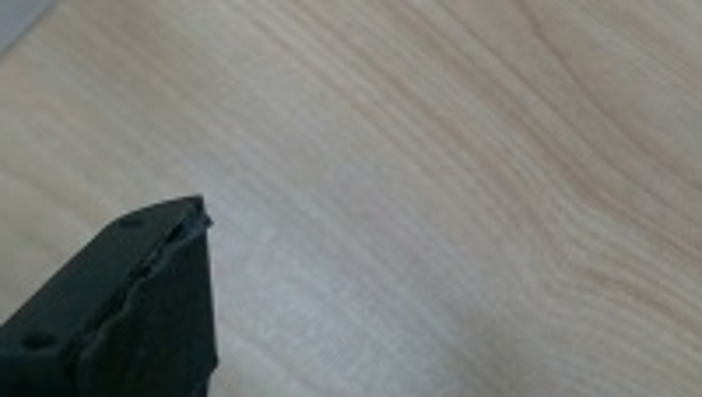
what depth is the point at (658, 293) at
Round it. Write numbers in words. Sixteen centimetres
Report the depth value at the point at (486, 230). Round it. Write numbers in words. Sixteen centimetres
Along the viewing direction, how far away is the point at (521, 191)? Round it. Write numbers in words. Sixteen centimetres
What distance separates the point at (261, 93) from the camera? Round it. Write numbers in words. Sixteen centimetres
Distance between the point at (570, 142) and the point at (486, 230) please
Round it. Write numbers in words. Three centimetres
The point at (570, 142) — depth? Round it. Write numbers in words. Sixteen centimetres
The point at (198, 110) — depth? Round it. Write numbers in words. Sixteen centimetres
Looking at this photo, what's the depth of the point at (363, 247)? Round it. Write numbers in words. Fifteen centimetres
